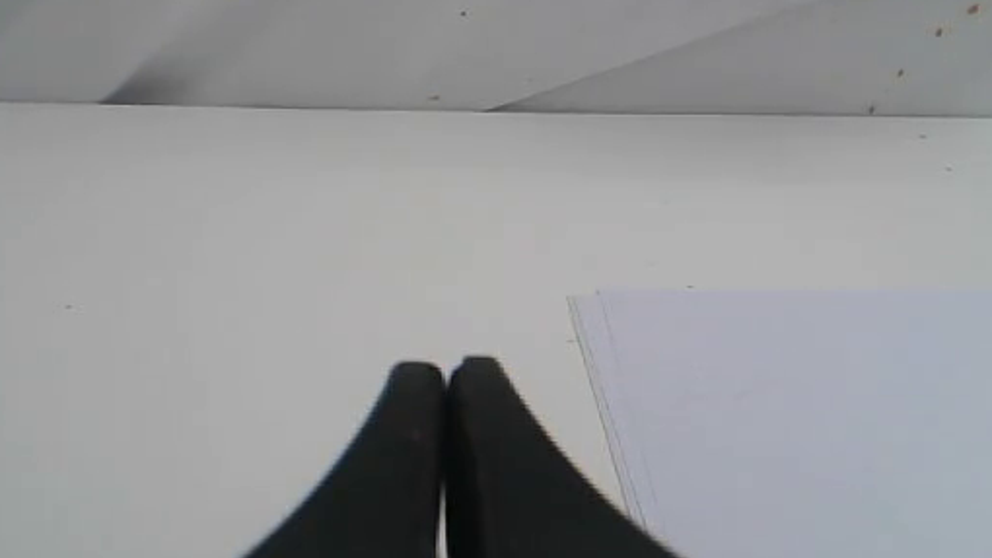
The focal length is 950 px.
Operator: For the next grasp on the paper seen at [850, 450], shift left or shift right? Format: JSON
Robot: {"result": "right"}
Operator: How far forward, along the gripper's axis, is the paper seen at [850, 450] from the tips of the jaws (m)? No need to be exact. Format: JSON
Robot: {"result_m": 0.25}
